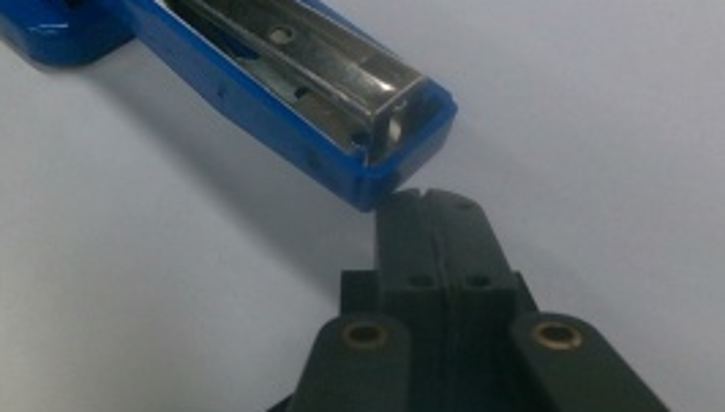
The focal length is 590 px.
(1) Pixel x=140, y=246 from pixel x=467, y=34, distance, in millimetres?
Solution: Approx. 100 millimetres
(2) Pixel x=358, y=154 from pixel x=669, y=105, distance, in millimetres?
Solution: Approx. 103 millimetres
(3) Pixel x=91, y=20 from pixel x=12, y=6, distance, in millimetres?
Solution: Approx. 18 millimetres
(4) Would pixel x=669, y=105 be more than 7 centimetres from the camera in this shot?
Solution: Yep
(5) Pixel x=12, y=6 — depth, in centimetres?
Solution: Approx. 13.4 centimetres
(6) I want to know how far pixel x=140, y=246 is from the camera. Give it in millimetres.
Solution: Approx. 118 millimetres
